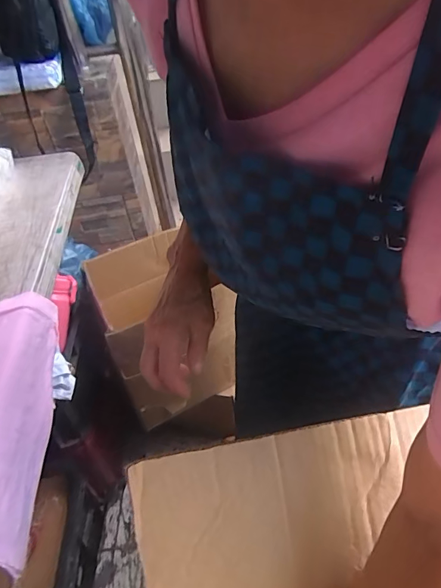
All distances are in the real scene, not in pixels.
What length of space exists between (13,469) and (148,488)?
0.202 meters

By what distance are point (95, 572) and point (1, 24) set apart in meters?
1.127

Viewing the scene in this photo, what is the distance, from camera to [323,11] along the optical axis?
0.134m

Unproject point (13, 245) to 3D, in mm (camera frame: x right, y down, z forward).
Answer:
(-339, -81, 667)

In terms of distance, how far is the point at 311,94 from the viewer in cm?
15.4

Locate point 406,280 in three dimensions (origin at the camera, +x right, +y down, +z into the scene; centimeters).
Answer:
(7.7, -0.6, 16.3)

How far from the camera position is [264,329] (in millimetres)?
434

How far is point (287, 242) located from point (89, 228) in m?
1.077

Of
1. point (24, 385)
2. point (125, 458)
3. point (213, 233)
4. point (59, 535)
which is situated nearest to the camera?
point (213, 233)

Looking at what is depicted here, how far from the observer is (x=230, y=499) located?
1.071ft

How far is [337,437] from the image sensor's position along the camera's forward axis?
0.329 meters

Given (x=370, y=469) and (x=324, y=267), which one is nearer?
(x=324, y=267)

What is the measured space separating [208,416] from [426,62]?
3.841ft

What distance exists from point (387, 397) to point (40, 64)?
3.148ft

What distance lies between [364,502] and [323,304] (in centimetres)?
21.2

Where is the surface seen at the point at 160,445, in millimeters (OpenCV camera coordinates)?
(-171, 430, 1160)

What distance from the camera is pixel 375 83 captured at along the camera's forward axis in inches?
5.36

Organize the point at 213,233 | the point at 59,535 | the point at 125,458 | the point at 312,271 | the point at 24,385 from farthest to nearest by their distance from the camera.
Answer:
the point at 125,458 → the point at 59,535 → the point at 24,385 → the point at 213,233 → the point at 312,271

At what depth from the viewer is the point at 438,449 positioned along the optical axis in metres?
0.195

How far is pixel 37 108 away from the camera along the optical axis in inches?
37.10

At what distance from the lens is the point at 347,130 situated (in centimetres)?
15.1

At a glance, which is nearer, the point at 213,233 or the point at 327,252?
the point at 327,252

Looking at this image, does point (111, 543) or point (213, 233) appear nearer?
point (213, 233)
